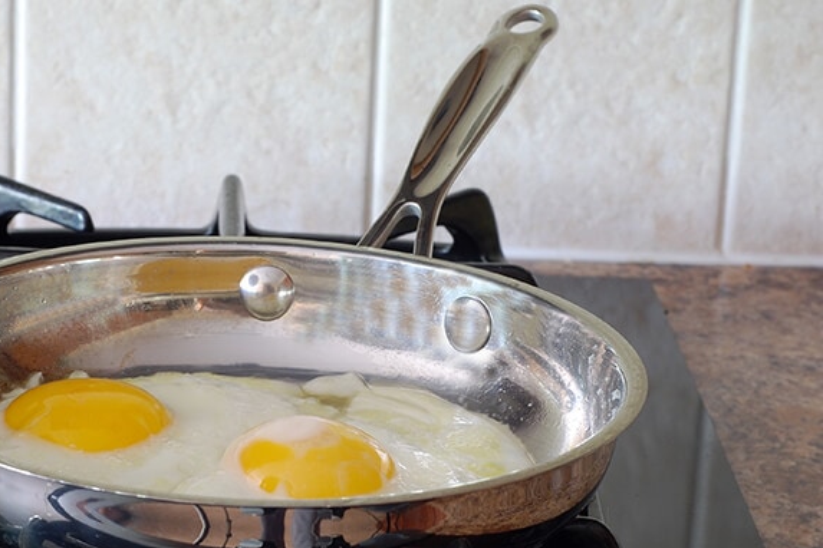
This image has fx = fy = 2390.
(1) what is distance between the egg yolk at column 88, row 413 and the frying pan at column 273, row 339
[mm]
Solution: ~98 millimetres
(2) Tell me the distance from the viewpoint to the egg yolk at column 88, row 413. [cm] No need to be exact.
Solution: ~65 centimetres
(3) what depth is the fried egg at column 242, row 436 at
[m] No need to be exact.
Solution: ~0.65 metres
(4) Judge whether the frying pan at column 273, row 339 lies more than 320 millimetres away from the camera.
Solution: yes
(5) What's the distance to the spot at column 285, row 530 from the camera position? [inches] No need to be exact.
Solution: ~21 inches
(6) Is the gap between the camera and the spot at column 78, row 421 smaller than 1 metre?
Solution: yes
